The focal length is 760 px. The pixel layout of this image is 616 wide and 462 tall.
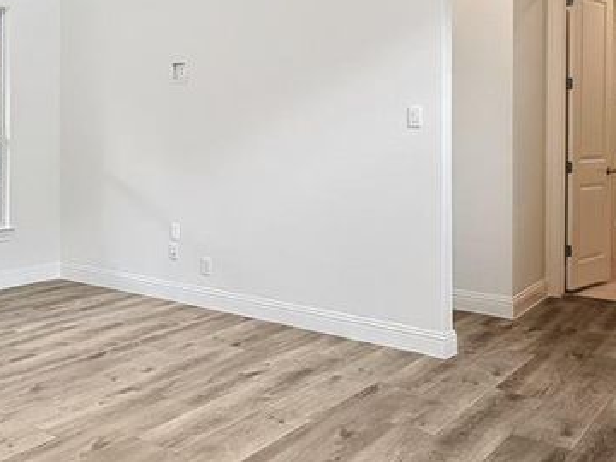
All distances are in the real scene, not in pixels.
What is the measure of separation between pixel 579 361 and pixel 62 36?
424 cm

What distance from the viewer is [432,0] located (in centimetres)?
434

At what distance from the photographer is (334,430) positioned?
3.39m

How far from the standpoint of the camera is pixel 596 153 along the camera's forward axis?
6808mm

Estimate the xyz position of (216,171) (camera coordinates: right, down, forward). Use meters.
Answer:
(-0.64, -0.41, 5.24)

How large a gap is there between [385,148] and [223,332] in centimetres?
148

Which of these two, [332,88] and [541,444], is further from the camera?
[332,88]

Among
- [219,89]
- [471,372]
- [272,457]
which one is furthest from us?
[219,89]

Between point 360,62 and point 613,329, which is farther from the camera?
point 613,329

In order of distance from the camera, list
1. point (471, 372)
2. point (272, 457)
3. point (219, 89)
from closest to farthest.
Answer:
point (272, 457) → point (471, 372) → point (219, 89)

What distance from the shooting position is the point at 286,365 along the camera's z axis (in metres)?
4.22

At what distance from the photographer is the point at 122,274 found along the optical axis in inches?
227

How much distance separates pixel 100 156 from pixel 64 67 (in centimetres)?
83

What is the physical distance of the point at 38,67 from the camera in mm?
5702

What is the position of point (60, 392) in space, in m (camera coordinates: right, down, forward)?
(-1.18, 0.77, 3.55)

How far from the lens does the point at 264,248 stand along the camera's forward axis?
510cm

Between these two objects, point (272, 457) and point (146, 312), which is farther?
point (146, 312)

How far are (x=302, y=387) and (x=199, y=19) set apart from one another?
8.73 ft

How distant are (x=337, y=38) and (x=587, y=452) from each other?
8.26 feet

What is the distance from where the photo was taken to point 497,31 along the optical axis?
220 inches

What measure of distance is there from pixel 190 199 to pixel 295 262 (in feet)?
3.05

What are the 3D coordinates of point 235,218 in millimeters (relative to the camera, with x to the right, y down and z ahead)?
(-509, -91, 5187)

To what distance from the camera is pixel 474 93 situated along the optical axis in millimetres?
5743
